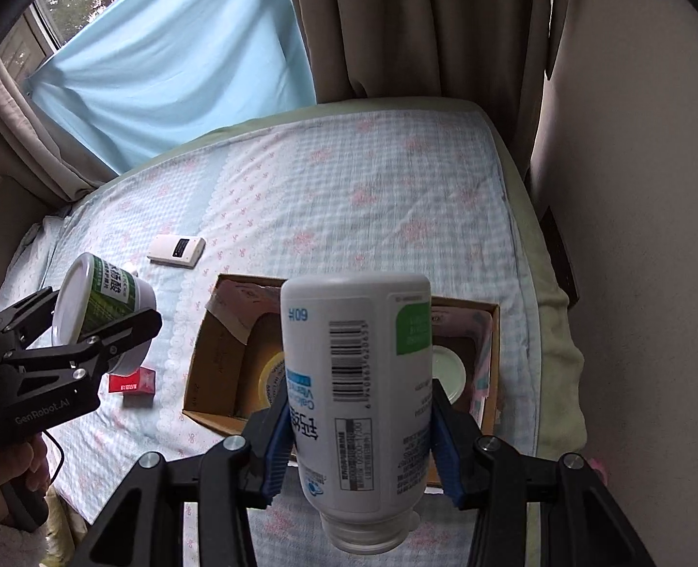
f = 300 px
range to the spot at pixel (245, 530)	47 mm
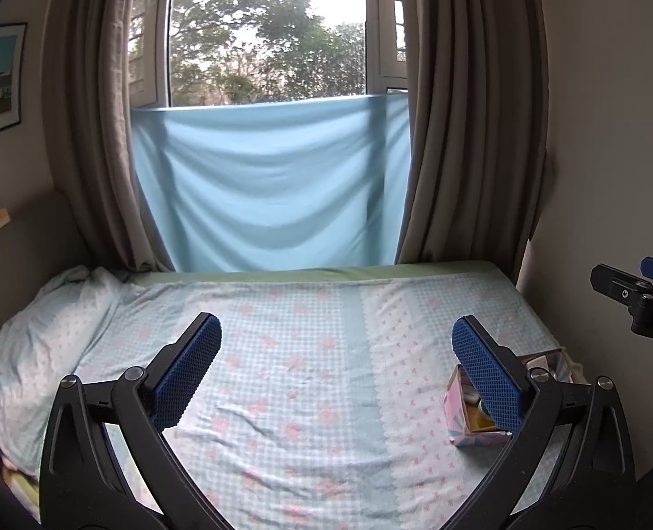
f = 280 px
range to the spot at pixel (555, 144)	680 mm
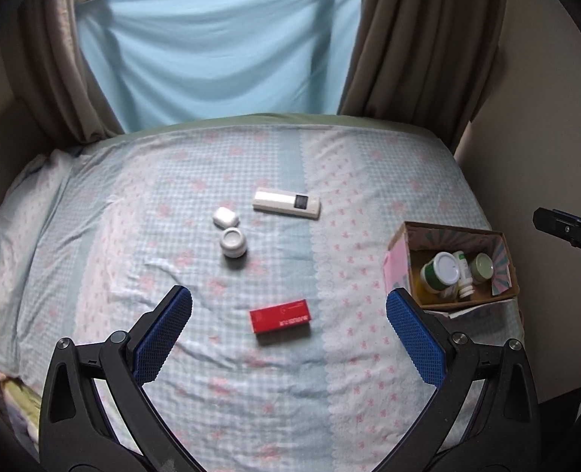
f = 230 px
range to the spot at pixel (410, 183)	598 mm
